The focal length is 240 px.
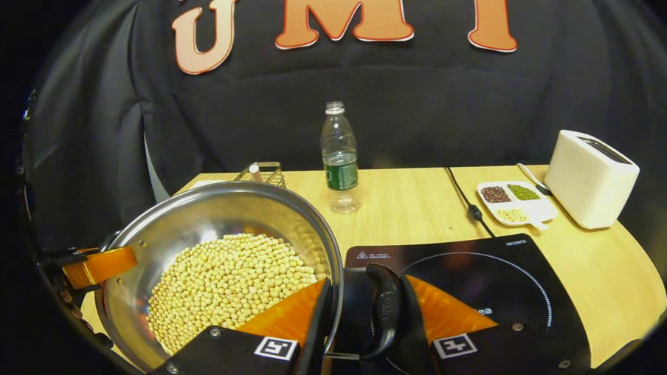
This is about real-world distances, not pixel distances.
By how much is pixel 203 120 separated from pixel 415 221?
0.774m

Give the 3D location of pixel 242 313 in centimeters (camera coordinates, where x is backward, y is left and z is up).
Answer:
(-18.3, 9.1, -13.6)

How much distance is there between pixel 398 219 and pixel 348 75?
45.8cm

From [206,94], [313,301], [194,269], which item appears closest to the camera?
[313,301]

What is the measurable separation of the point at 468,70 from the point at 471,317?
70.8 centimetres

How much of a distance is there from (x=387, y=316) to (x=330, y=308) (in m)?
0.035

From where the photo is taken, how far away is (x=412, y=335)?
0.265 ft

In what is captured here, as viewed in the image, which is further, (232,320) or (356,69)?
(356,69)

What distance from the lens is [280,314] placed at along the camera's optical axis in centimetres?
10.4

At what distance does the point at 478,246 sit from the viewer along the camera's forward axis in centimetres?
26.4

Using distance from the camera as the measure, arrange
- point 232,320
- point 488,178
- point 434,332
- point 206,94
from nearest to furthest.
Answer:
point 434,332 < point 232,320 < point 488,178 < point 206,94

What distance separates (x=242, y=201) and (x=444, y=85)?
0.621 m

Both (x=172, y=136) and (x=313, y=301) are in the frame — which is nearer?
(x=313, y=301)

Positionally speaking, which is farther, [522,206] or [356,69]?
[356,69]

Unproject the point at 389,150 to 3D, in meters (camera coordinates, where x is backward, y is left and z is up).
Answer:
(-0.713, -0.175, 0.132)

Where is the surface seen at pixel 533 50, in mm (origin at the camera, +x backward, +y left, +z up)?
(-410, -617, 494)

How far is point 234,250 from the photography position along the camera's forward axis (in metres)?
0.265

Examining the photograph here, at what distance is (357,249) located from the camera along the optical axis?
30.6cm

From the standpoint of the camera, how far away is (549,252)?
0.855ft

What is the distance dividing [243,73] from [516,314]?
0.852 meters

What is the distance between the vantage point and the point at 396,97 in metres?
0.609

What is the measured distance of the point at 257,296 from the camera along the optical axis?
0.201 meters

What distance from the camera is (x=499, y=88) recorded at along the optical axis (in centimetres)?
52.7
